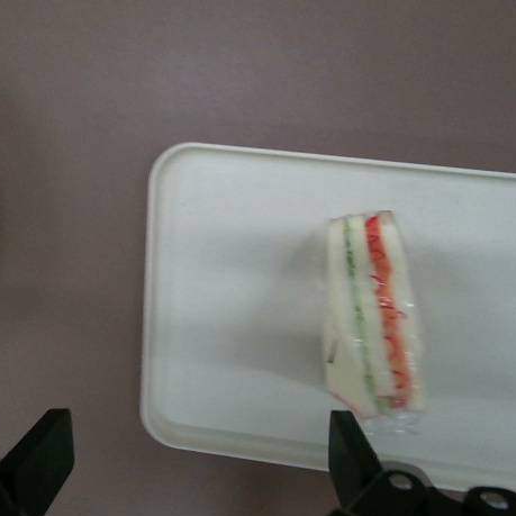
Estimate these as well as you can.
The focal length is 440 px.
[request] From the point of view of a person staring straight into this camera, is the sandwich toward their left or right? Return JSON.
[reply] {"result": "left"}
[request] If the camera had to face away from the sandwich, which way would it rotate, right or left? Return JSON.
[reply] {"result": "left"}
